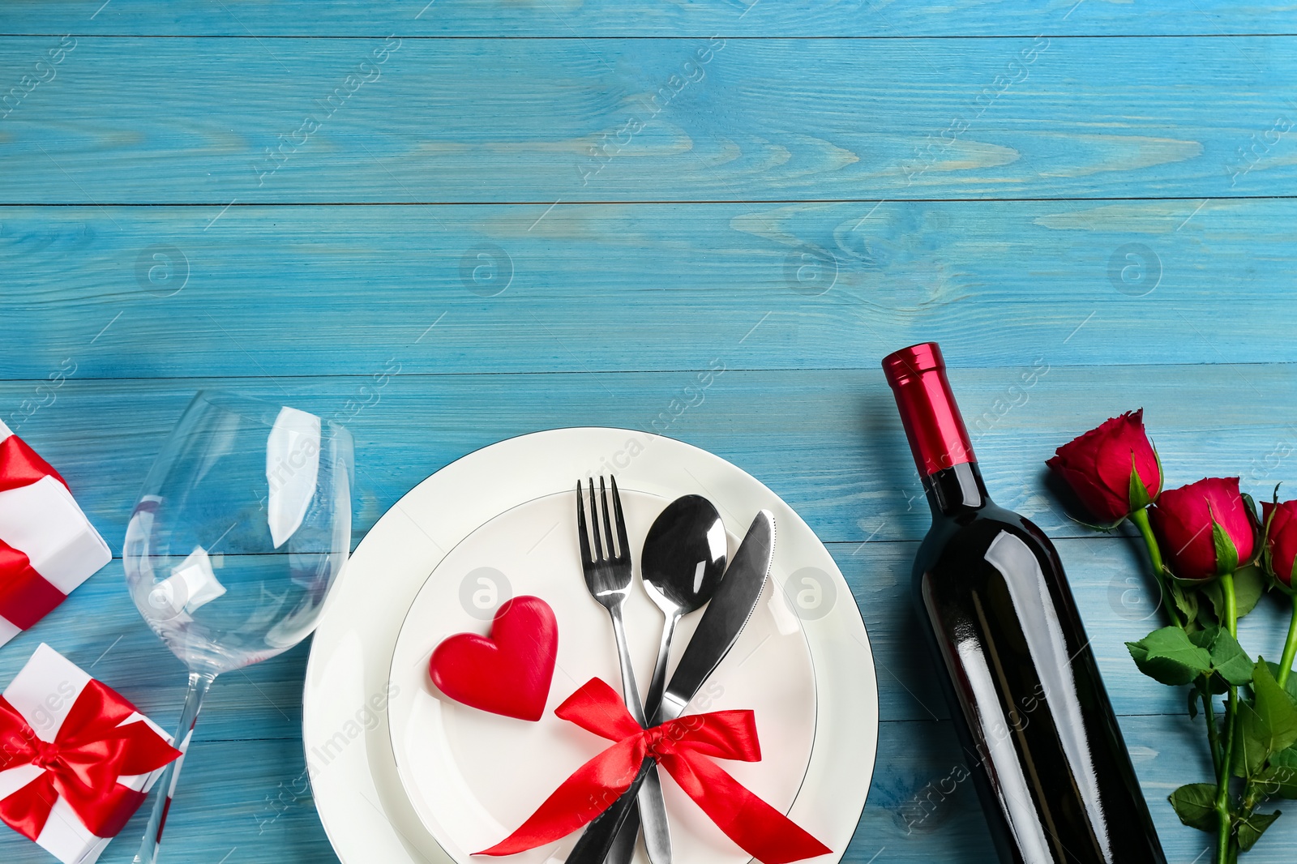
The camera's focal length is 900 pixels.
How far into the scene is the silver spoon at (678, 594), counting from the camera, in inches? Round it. I'd say 18 inches.
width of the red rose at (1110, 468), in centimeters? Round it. Just about 5 centimeters.
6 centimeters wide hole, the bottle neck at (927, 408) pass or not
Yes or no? yes
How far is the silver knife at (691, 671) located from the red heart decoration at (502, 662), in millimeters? My estimate is 89 millimeters.
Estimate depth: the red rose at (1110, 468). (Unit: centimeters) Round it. I'd say 47 centimeters.
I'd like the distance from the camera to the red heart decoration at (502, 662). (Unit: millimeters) Maybe 423 millimeters.
